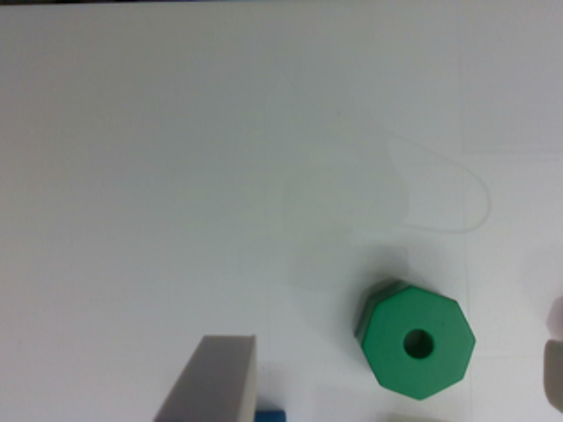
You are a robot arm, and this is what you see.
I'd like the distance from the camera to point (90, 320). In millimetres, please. 336 mm
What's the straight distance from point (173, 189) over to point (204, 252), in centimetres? 4.4 cm
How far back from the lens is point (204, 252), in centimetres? 33.5 cm
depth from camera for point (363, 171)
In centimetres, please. 33.4 cm
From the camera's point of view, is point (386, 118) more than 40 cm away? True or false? False
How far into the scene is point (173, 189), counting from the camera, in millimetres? 336 mm
